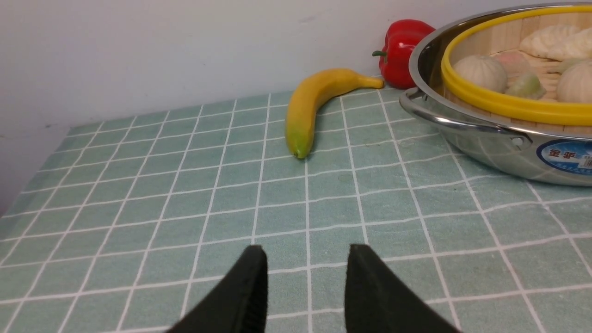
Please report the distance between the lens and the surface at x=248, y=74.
approx. 21.3 in

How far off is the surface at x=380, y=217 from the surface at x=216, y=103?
approx. 12.0 in

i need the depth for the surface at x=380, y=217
approx. 13.6 in

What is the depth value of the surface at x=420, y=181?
approx. 14.7 in

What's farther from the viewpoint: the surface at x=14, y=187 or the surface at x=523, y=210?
the surface at x=14, y=187

